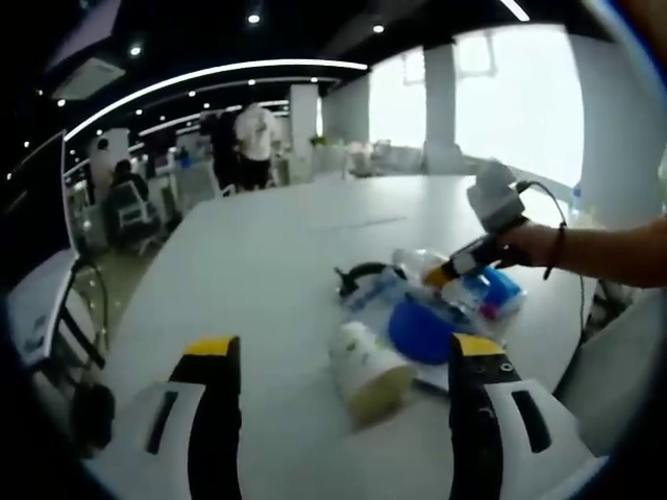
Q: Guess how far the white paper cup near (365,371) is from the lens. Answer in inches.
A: 6.2 in
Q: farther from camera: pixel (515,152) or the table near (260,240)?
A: Pixel (515,152)
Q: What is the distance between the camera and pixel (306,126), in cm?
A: 491.3 cm
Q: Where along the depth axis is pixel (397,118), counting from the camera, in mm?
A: 3311 mm
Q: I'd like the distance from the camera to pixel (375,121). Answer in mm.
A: 3884 mm
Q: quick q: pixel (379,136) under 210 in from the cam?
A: Yes
